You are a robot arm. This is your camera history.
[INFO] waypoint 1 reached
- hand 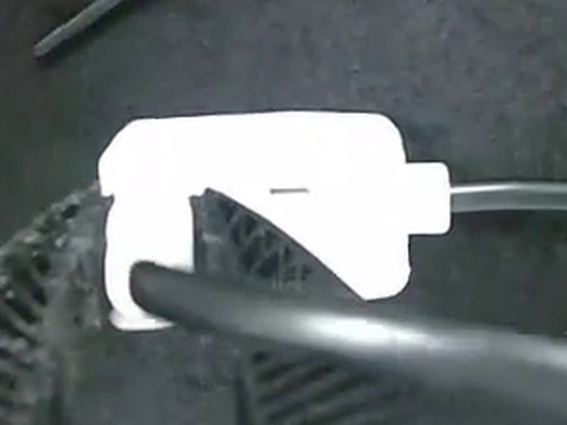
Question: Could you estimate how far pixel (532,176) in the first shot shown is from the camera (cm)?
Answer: 15.4 centimetres.

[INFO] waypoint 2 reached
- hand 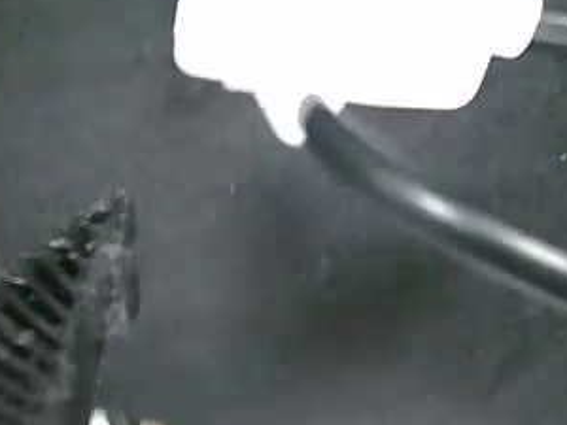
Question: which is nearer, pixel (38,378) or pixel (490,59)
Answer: Pixel (38,378).

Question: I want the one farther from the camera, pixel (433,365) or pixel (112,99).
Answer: Pixel (433,365).

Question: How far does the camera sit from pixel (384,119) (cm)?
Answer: 16.0 centimetres.

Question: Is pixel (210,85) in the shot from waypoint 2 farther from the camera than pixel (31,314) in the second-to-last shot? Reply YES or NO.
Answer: YES.

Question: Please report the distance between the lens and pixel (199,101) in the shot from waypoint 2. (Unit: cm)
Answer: 15.6 centimetres.

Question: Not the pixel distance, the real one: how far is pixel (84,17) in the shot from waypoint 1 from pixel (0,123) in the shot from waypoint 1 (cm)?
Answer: 2.4 centimetres.

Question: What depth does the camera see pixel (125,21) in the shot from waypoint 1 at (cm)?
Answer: 13.9 centimetres.

